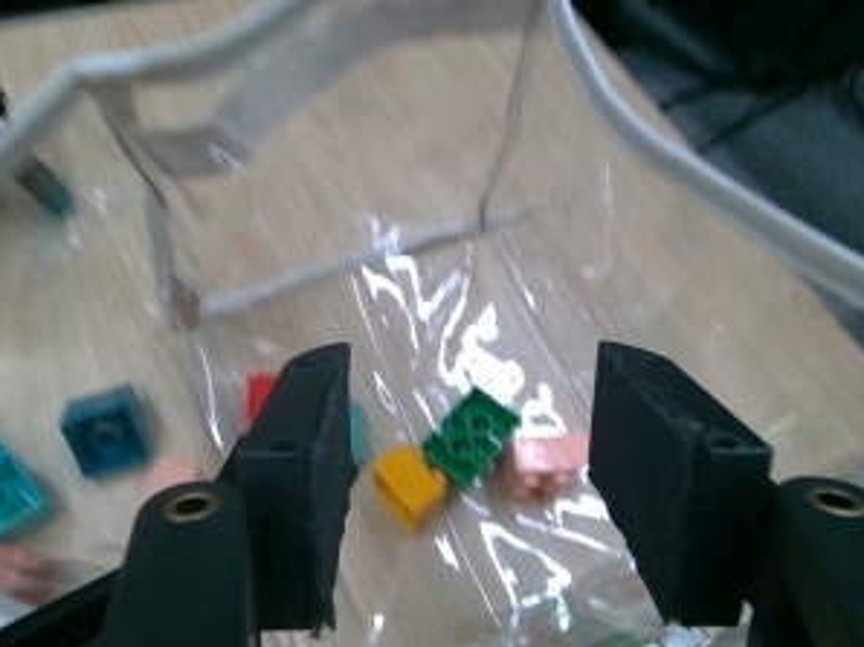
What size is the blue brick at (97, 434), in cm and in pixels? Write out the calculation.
Actual size ≈ 3.5 cm
Opposite edges: (70, 443), (143, 421)
Apparent size = √((143 − 70)² + (443 − 421)²) = 76 px
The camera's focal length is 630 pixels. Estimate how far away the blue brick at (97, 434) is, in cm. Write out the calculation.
Depth = focal length × actual size ÷ apparent size = 630 × 3.5 ÷ 76 = 29.0 cm
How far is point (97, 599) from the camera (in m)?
0.063
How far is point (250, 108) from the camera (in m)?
0.215
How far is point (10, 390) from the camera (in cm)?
32.5
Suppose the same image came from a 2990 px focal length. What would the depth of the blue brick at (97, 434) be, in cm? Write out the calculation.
Depth = focal length × actual size ÷ apparent size = 2990 × 3.5 ÷ 76 = 137.7 cm
